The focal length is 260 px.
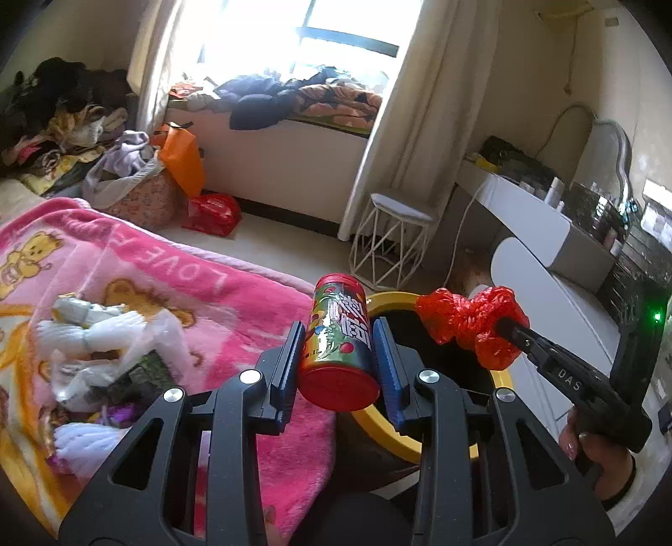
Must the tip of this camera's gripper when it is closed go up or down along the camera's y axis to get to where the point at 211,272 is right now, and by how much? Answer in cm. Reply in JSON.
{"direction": "up", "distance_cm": 2.7}

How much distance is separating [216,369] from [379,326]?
0.215 meters

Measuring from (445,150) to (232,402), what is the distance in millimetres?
1413

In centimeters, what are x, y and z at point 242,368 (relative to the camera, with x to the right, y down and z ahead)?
(-10.1, 10.9, 25.2)

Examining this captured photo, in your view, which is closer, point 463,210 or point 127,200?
point 127,200

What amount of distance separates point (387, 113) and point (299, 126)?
52.3 cm

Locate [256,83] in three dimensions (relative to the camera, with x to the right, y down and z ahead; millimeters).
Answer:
(-472, -1088, 1194)

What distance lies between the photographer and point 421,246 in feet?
3.936

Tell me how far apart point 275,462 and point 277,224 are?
1.505m

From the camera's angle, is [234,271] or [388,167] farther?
[388,167]

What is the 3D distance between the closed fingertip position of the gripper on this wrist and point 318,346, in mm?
34

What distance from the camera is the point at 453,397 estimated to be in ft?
0.211

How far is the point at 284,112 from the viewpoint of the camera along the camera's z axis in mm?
1201

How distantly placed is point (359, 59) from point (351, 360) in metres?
2.238

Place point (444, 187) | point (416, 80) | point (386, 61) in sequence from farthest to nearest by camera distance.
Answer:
point (386, 61) > point (444, 187) > point (416, 80)

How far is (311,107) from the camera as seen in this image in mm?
1206

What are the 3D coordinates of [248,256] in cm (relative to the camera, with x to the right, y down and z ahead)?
(-44.8, -5.6, 126.9)

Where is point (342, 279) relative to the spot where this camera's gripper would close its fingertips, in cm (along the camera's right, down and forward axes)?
(0.4, -2.8, 1.5)

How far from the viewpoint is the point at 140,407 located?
0.144 metres

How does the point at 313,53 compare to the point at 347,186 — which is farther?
the point at 313,53

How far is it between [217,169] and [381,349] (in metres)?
1.685

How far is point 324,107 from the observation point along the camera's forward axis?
1.201 meters

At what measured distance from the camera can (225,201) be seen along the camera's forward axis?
142.5 centimetres

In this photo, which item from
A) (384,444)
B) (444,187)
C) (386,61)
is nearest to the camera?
(384,444)

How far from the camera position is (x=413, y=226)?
120.5 cm

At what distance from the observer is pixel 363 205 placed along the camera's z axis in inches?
49.51

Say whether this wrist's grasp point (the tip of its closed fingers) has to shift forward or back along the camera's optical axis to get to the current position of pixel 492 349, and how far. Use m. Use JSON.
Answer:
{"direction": "forward", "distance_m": 0.057}
